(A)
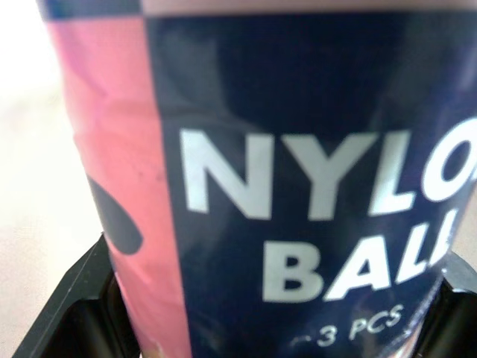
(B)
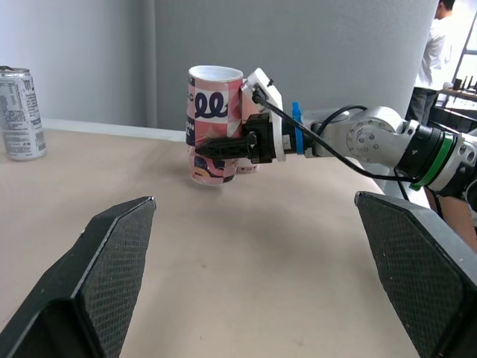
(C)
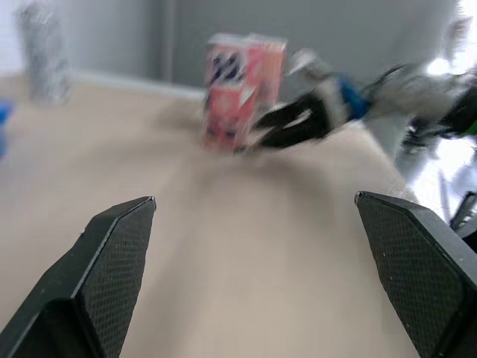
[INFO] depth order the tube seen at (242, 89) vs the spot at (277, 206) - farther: the tube seen at (242, 89)
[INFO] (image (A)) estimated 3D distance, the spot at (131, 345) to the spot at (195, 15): 6.7 cm
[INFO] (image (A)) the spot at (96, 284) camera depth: 6.0 cm
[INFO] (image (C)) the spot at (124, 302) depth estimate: 7.3 cm
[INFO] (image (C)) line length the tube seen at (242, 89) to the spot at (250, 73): 2.2 cm
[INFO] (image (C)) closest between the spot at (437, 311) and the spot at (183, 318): the spot at (437, 311)
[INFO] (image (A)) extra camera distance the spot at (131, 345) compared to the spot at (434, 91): 2.3 cm
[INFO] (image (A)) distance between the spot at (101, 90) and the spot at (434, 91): 5.0 cm
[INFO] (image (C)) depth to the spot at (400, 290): 7.6 cm
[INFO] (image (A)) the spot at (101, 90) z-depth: 4.6 cm
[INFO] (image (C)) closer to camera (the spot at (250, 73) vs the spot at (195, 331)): the spot at (195, 331)
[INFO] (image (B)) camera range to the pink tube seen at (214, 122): 38.1 cm
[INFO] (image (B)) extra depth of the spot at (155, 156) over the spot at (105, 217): 45.5 cm
